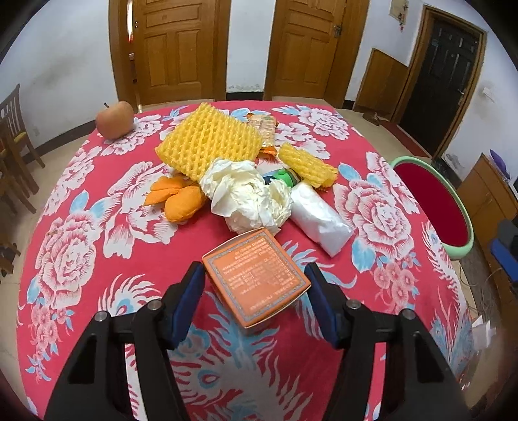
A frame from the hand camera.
the orange box located at (256, 281) est. width: 4.5 cm
